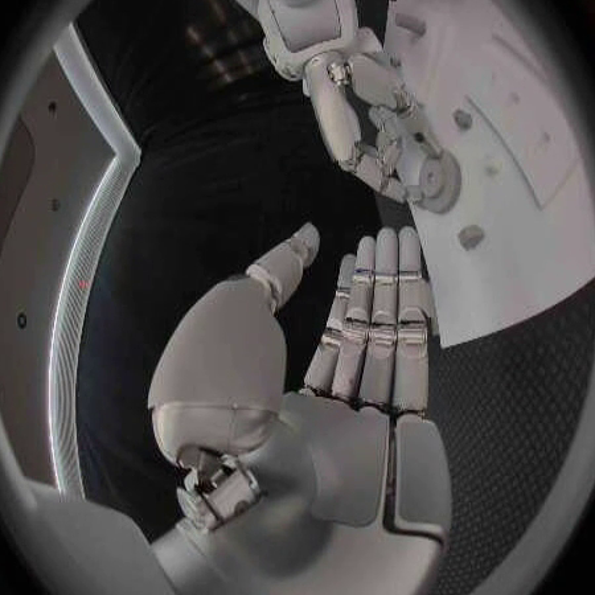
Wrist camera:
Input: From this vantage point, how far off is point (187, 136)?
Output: 105.1 cm
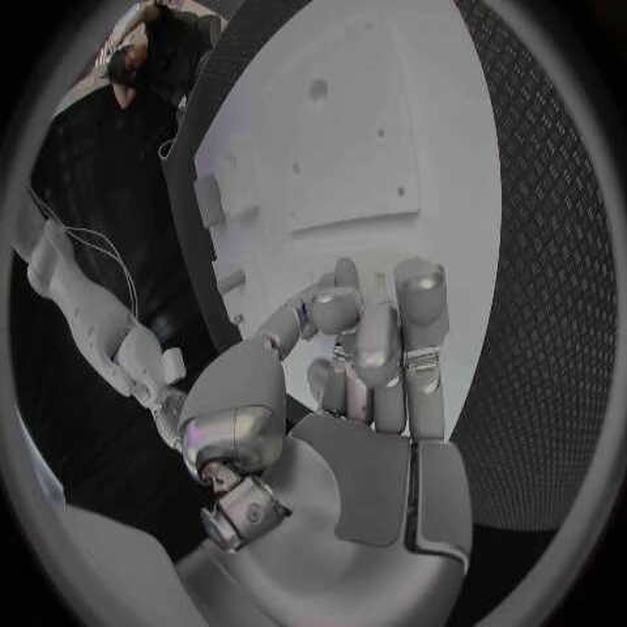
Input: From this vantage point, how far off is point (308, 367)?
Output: 21.2 cm
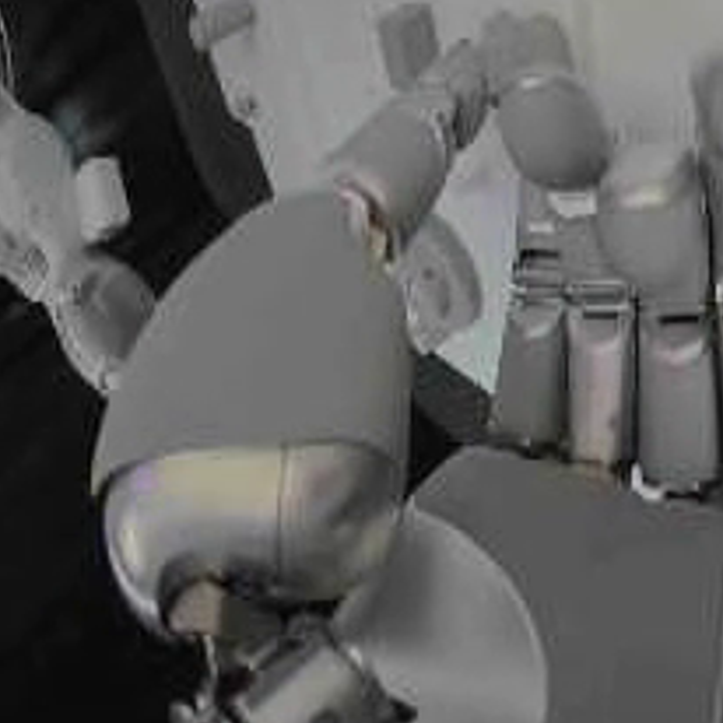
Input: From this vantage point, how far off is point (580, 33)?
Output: 10.5 cm
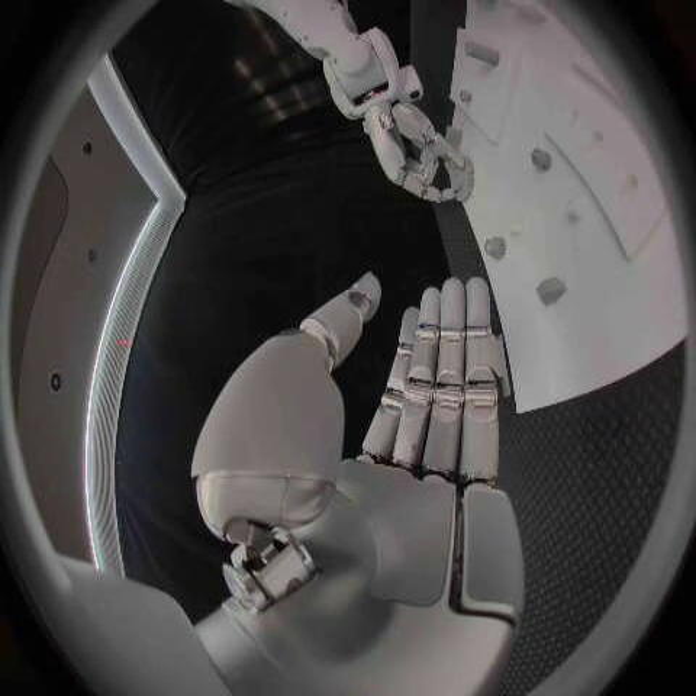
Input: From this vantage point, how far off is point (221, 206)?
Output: 102.1 cm
